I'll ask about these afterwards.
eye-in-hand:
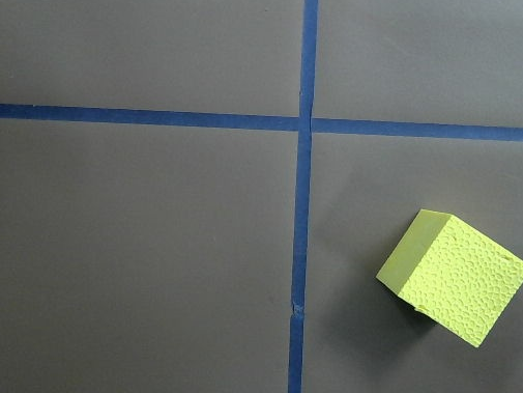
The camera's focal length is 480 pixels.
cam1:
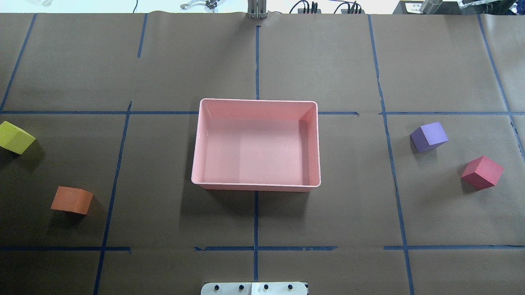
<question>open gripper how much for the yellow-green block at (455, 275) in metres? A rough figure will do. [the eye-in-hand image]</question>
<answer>0.08 m</answer>
